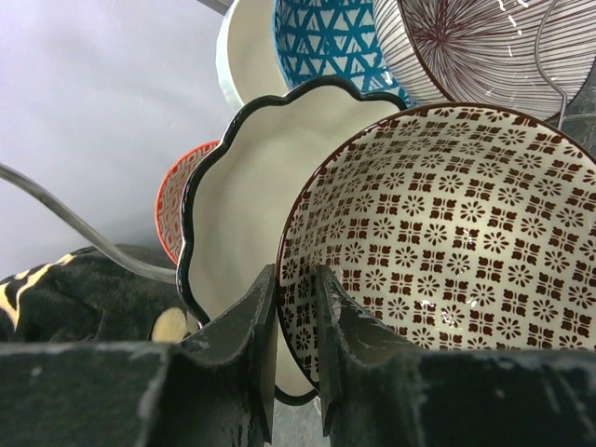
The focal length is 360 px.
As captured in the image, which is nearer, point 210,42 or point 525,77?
point 525,77

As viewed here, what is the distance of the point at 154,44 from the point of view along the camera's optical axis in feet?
1.438

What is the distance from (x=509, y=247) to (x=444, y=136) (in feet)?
0.214

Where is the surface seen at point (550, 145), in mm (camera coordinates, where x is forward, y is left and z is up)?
(134, -92, 29)

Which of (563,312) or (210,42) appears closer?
(563,312)

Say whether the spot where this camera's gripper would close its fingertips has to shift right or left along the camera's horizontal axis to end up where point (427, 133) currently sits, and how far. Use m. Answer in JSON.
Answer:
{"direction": "right", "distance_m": 0.049}

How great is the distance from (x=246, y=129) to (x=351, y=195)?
0.167 feet

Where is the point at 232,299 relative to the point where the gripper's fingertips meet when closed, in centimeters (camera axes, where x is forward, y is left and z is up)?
(1.5, 3.0, -1.5)

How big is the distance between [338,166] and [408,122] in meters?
0.029

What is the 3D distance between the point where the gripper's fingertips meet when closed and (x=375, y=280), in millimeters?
45

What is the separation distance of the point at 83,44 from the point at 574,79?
0.475 metres

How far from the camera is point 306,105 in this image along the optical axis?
0.154m

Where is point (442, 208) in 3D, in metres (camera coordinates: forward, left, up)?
(0.168, -0.065, 0.007)

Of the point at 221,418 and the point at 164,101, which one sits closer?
the point at 221,418

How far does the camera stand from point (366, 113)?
0.166 m

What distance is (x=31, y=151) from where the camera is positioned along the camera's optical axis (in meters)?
0.463

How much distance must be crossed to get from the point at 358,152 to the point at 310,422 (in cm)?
24.9

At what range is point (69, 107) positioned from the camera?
449 millimetres

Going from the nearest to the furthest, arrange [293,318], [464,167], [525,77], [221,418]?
[221,418]
[293,318]
[464,167]
[525,77]

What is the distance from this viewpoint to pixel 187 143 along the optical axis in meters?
0.532

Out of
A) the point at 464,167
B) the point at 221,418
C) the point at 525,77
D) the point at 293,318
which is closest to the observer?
the point at 221,418

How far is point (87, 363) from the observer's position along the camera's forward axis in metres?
0.033

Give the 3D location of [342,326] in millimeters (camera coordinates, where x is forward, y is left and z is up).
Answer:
(84, -9, -24)

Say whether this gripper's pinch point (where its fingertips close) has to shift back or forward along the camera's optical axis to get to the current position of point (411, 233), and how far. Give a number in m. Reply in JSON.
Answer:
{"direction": "forward", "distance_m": 0.023}

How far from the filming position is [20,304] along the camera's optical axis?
16.66 inches

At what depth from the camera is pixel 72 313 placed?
1.357 feet

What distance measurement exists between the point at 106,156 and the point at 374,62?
410 mm
